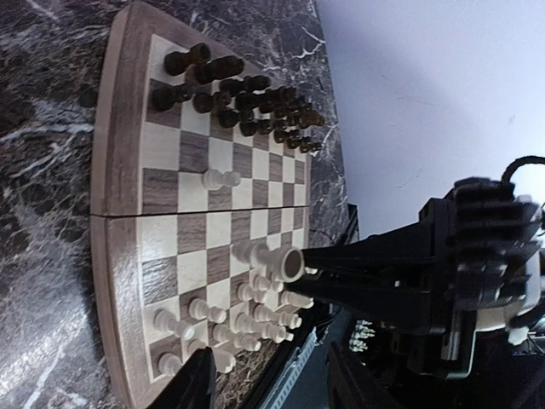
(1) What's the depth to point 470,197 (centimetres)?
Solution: 6cm.
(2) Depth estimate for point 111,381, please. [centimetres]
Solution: 17cm.
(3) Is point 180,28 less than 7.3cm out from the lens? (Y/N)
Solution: N.
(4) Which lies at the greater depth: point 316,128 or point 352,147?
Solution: Point 352,147.
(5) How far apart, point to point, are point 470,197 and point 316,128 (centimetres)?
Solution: 44cm.
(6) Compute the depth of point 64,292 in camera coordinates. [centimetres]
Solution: 15cm.
